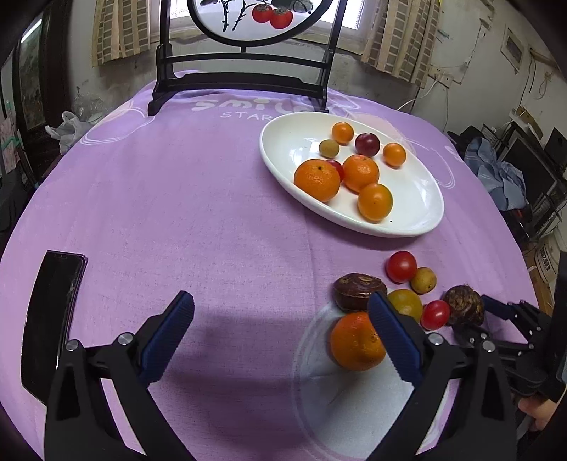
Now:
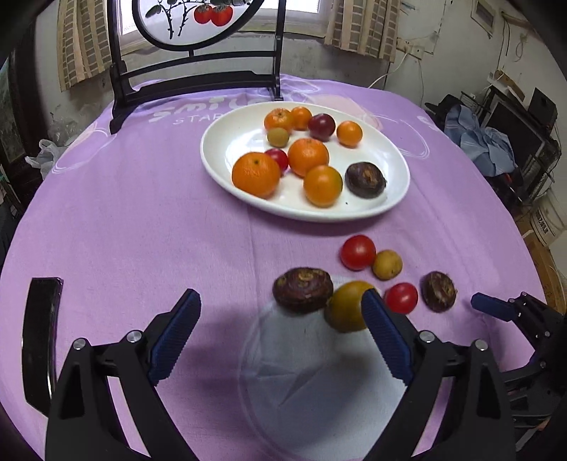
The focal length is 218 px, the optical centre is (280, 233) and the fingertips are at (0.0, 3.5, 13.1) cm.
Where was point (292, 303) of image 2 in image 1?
[353, 301]
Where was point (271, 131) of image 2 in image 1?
[325, 142]
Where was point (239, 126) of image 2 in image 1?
[290, 130]
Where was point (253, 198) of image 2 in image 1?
[317, 203]
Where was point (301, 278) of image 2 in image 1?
[361, 279]
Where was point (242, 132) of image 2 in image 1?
[293, 137]
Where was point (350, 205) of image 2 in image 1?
[394, 223]
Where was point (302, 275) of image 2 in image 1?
[362, 277]
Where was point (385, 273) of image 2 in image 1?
[423, 288]
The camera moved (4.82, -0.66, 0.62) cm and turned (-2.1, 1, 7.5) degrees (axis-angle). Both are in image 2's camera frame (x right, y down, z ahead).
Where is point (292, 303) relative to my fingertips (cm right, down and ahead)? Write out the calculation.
In image 1: (353, 301)
Lens distortion: too large to triangulate
Estimated depth ≈ 14.0 cm
Right of the camera = (x - centre x) * depth / focal length = (292 - 280) * 14.0 / 218 = 0.8 cm
Down from the camera = (y - centre y) * depth / focal length = (303 - 233) * 14.0 / 218 = 4.5 cm
Offset = (right, down, depth) - fingertips = (0.8, 4.5, 14.0) - (0.0, 3.5, 13.1) = (0.8, 1.0, 0.9) cm
If I closed now, would that point be between the fingertips? maybe
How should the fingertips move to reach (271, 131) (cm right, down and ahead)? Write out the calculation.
In image 1: (325, 142)
Lens distortion: too large to triangulate
Estimated depth ≈ 25.7 cm
Right of the camera ≈ -1.0 cm
Down from the camera ≈ -13.0 cm
Offset = (right, down, depth) - fingertips = (-1.0, -13.0, 25.7) - (0.0, 3.5, 13.1) = (-1.0, -16.5, 12.6) cm
If I closed now, would that point be between the fingertips? no
